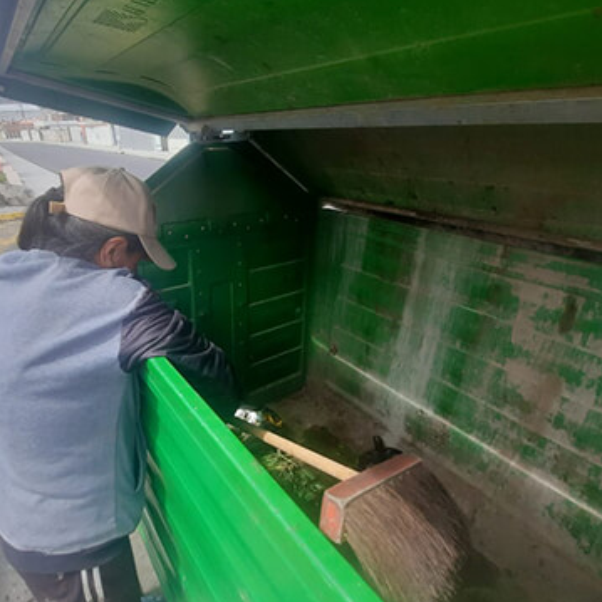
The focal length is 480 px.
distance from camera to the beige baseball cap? 0.872 meters.
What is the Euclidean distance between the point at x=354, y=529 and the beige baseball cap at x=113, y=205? 0.738 meters.
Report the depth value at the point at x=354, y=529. 0.893 meters.
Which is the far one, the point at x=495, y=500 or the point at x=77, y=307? The point at x=495, y=500.
